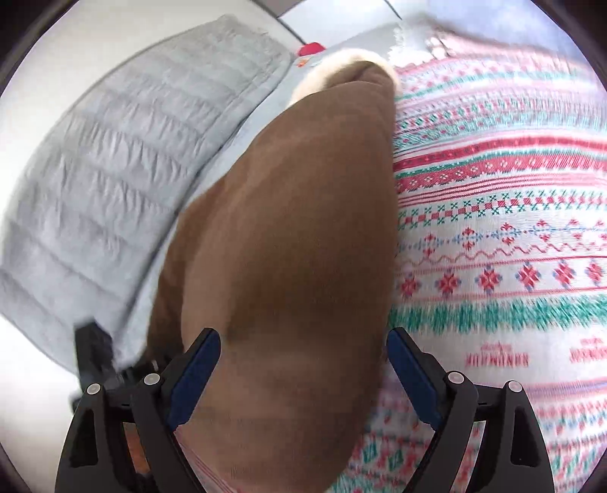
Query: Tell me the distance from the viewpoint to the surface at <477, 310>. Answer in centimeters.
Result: ~11.0 cm
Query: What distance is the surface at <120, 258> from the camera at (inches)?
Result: ~19.1 in
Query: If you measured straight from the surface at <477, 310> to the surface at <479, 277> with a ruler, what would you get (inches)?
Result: ~0.9 in
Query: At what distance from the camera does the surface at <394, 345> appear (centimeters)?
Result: ~10.0 cm
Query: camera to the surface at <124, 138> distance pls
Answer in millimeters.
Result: ~488 mm
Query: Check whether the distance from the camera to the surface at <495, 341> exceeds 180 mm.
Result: No
